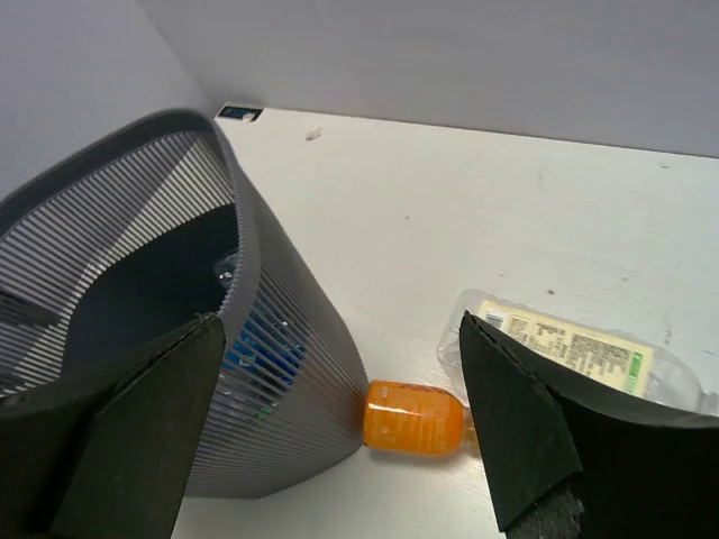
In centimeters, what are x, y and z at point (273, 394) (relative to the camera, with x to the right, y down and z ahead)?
(-5.7, 7.8, 28.8)

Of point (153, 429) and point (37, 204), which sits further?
point (37, 204)

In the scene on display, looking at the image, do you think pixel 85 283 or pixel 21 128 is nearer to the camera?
pixel 85 283

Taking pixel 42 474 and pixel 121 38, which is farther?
pixel 121 38

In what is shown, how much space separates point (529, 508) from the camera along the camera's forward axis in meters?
0.09

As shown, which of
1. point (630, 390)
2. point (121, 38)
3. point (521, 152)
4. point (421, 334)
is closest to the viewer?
point (630, 390)

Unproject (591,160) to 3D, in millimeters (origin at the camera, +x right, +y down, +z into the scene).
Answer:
(285, -143, 537)

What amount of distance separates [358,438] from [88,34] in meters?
0.75

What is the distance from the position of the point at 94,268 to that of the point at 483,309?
368mm

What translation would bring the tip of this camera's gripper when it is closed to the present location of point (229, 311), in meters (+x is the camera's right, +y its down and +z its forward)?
(-0.058, 0.001, 0.070)

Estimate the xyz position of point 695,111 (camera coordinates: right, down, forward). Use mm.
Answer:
(350, -171, 453)

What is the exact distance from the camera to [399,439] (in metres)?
0.39

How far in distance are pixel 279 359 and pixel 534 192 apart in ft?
1.33

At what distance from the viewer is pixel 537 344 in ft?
1.21

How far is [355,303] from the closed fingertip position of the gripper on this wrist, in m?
0.40

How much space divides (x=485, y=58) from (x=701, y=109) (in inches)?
9.15

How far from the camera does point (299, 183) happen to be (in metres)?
0.70

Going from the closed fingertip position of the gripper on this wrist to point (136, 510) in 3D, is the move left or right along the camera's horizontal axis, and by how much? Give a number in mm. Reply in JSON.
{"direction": "left", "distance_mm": 42}

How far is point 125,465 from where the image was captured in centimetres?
8.8

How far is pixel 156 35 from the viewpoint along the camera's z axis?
0.79m

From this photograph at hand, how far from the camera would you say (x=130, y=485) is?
0.09 m

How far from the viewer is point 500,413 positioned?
110mm

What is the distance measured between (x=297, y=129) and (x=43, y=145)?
0.40m

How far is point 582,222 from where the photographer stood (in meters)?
0.50

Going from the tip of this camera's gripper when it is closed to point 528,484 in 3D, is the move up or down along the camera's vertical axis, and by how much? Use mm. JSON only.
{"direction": "down", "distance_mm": 27}

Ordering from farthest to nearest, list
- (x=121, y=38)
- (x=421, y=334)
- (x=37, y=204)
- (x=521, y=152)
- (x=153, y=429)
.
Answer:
(x=121, y=38), (x=521, y=152), (x=421, y=334), (x=37, y=204), (x=153, y=429)

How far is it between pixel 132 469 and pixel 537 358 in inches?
3.67
